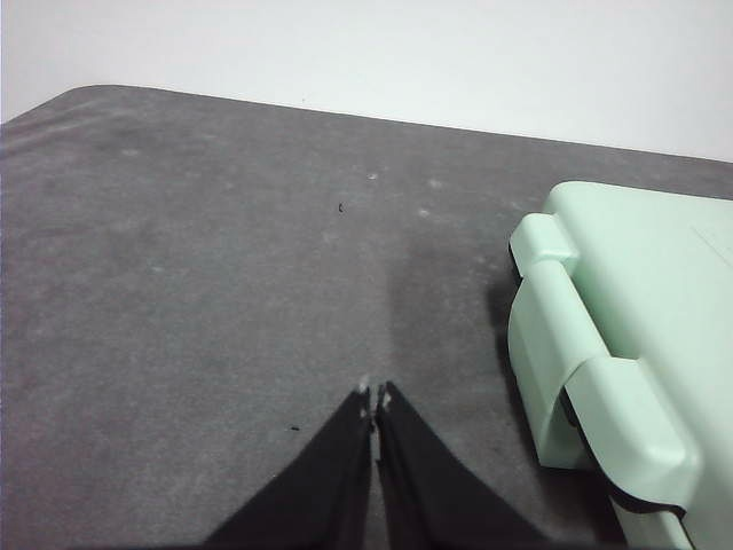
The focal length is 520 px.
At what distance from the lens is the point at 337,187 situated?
0.49m

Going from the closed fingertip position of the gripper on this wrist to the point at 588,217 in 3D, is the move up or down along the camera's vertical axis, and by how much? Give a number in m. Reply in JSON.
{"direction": "up", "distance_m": 0.062}

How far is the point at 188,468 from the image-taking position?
0.23 meters

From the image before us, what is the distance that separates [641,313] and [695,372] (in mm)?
36

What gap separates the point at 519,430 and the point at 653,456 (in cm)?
10.7

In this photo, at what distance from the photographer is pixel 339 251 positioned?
0.40 meters

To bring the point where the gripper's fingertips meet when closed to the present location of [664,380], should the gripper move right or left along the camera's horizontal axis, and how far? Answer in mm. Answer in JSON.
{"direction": "right", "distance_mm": 103}

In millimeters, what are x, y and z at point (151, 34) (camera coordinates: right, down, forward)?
(-272, -293, 636)

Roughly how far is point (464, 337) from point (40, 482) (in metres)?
0.23

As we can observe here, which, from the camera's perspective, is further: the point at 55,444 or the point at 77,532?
the point at 55,444

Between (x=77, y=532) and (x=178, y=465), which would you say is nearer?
(x=77, y=532)

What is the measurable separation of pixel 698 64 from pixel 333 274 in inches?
22.65

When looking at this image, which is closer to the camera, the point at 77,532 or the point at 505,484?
the point at 77,532

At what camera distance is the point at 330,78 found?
664 millimetres

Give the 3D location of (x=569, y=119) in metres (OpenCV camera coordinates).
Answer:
(0.257, -0.206, 0.690)

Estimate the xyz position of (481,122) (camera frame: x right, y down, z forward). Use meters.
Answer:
(0.141, -0.204, 0.692)

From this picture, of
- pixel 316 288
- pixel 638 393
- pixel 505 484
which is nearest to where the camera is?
pixel 638 393

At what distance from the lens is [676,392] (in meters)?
0.18

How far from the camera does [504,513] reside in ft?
0.23

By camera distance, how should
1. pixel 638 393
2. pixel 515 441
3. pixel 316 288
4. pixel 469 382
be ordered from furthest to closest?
pixel 316 288 → pixel 469 382 → pixel 515 441 → pixel 638 393

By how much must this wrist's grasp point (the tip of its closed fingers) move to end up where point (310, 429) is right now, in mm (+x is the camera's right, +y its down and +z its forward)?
(-32, 46, 132)

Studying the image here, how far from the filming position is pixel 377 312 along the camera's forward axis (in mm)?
339

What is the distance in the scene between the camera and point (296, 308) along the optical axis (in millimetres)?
332

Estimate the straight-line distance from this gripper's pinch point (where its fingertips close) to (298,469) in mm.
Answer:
42

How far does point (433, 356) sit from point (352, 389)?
57mm

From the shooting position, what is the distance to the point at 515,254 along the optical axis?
302 millimetres

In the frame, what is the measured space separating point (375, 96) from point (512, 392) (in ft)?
1.61
